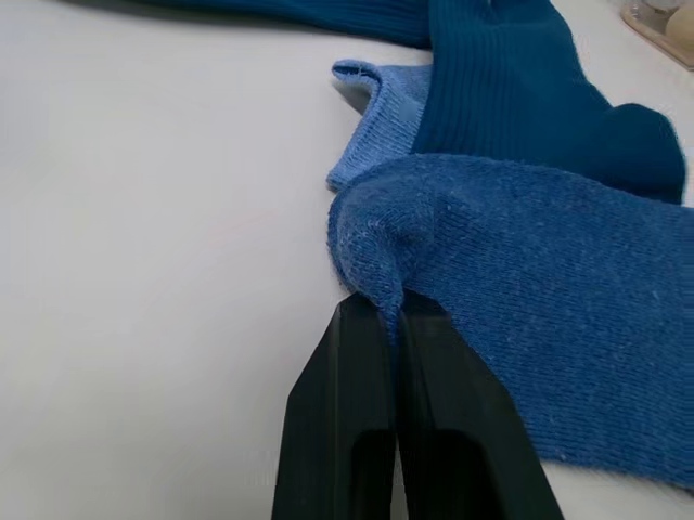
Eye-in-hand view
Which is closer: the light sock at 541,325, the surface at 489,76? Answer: The closer one is the light sock at 541,325.
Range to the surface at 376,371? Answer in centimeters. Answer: 6.7 centimeters from the camera.
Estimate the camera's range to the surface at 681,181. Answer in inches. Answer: 5.2 inches, roughly.
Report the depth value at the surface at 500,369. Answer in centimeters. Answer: Estimated at 9.5 centimeters.
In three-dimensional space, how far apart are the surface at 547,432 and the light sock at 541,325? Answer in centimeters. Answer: About 2.4 centimeters.
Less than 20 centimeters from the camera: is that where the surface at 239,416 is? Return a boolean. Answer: true
